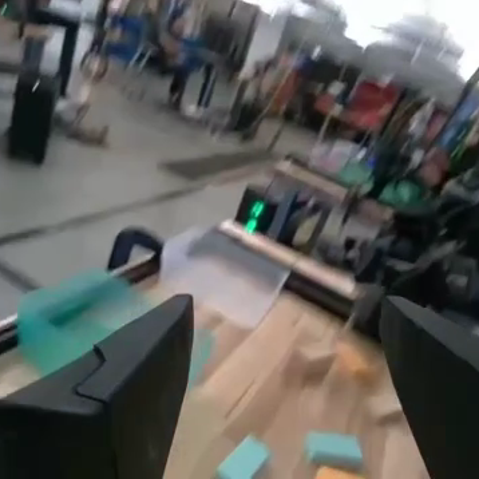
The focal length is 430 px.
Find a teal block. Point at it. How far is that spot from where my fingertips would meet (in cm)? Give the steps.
Where the fingertips would meet: at (296, 318), depth ≈ 11.0 cm
Teal block: at (331, 450), depth ≈ 47.0 cm
Ahead = object depth − fingertip depth = 47.0 − 11.0 = 36.0 cm
Right of the fingertips ≈ 7.2 cm
Down from the fingertips ≈ 20.8 cm
Total distance = √(ahead² + right² + down²) = √(36.0² + 7.2² + 20.8²) = 42.2 cm
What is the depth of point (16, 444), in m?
0.036
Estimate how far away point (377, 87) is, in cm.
461.1
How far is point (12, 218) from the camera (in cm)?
252.3
